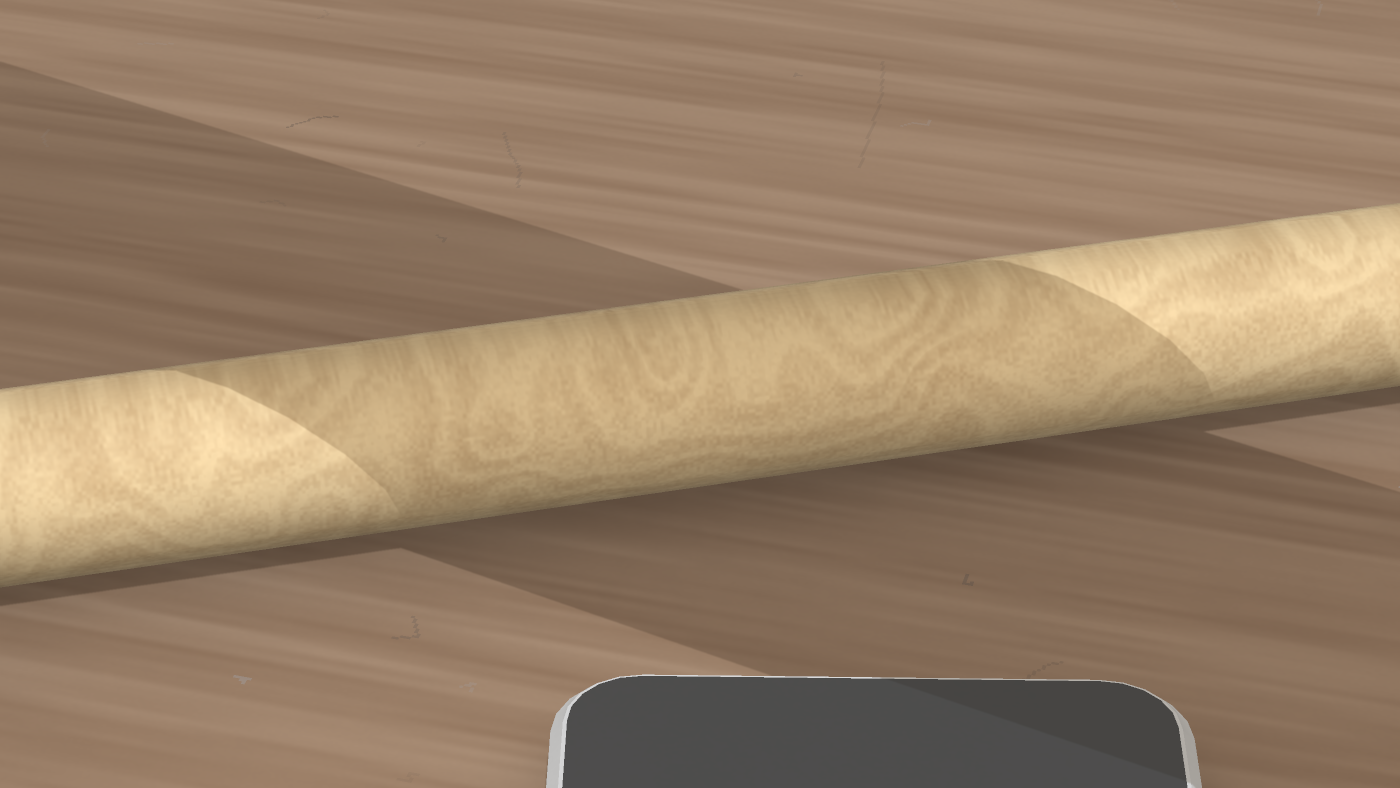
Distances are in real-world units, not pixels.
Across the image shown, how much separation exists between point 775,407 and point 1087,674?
0.177 ft

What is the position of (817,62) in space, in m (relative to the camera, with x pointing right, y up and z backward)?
(0.019, 0.053, -0.595)

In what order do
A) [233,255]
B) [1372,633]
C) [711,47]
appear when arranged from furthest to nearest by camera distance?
[711,47] > [233,255] > [1372,633]

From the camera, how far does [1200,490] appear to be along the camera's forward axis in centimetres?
49.6

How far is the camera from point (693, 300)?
489 millimetres

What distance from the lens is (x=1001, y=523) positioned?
1.607 feet

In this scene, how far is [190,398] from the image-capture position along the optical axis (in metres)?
0.468

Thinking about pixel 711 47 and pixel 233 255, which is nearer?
pixel 233 255

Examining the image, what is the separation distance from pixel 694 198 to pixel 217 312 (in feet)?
0.247

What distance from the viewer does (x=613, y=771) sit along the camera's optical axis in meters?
0.433

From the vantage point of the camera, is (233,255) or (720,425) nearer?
(720,425)

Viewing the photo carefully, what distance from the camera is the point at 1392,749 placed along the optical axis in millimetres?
451

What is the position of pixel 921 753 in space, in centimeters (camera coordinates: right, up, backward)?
(2.6, -4.2, -43.6)

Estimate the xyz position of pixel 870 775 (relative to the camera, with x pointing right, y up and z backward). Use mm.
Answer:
(20, -44, -433)

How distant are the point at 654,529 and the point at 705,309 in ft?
0.097

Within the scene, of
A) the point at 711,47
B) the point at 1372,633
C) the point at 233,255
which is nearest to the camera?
the point at 1372,633

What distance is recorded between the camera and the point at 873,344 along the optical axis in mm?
484

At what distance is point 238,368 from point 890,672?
0.091 m

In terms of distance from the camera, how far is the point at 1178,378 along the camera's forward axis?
495 mm

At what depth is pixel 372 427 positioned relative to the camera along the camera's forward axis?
0.470 m

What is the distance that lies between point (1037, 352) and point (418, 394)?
0.082 metres
